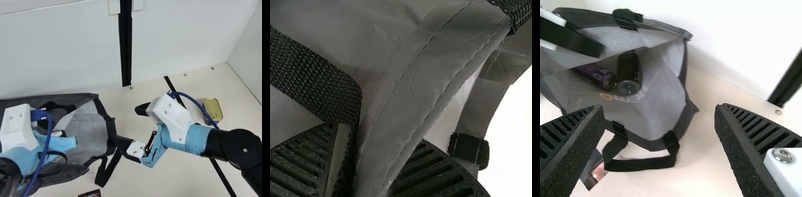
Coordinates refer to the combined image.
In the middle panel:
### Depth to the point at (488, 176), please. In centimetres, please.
The point at (488, 176) sits about 37 cm away.

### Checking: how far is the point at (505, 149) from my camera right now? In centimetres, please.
39 cm.

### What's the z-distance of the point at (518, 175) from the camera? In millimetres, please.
Looks like 378 mm.

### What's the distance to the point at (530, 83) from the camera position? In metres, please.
Depth: 0.43 m.

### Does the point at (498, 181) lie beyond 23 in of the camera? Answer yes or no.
No

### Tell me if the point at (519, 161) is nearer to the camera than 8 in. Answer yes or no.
No

